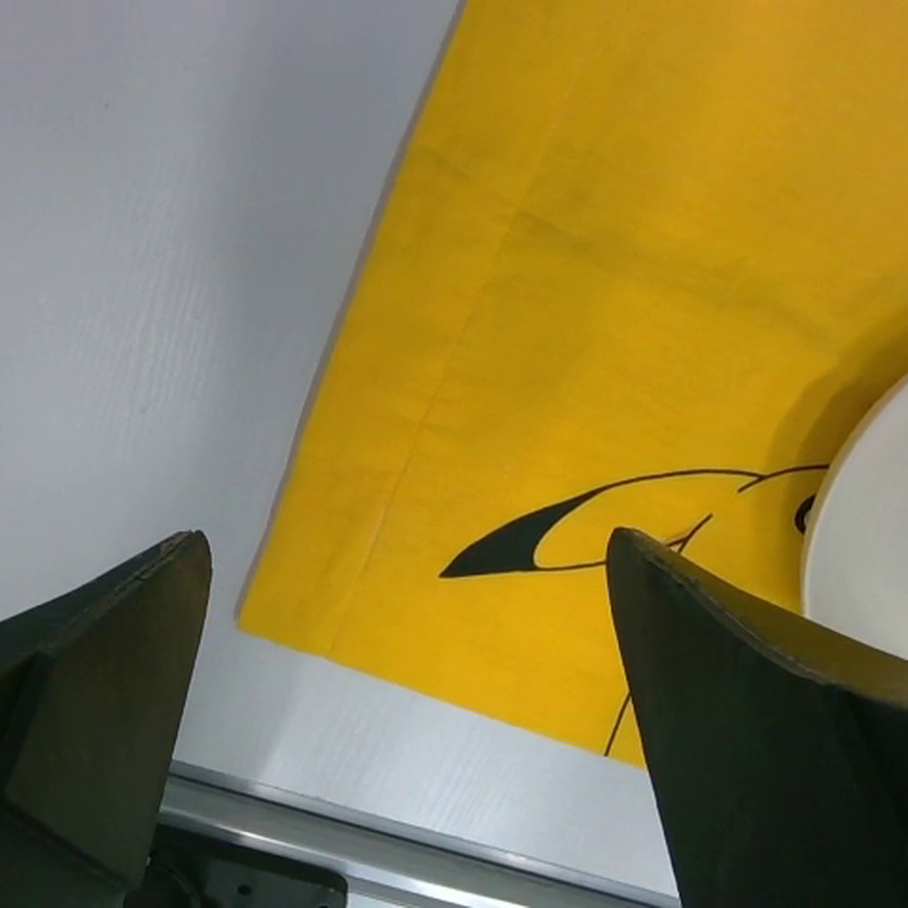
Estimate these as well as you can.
**Left or right: which way must the jaws travel to line up with the plate @ x=903, y=534?**
right

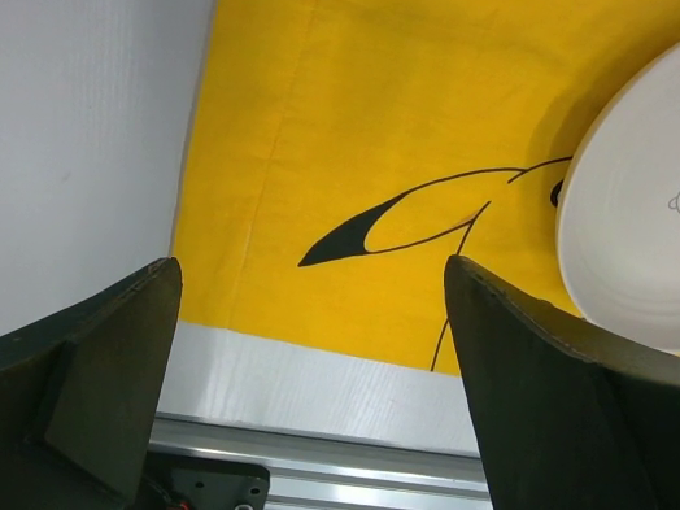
**Left or right: which way must the jaws travel to line up with the plate @ x=636, y=210?**
right

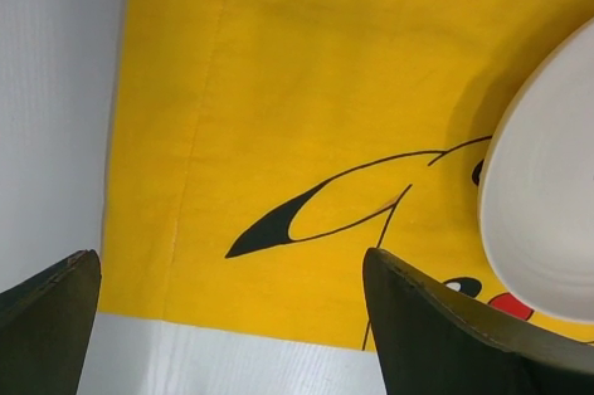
**Left or right: which way must the jaws travel to line up with the plate @ x=551, y=185?**
right

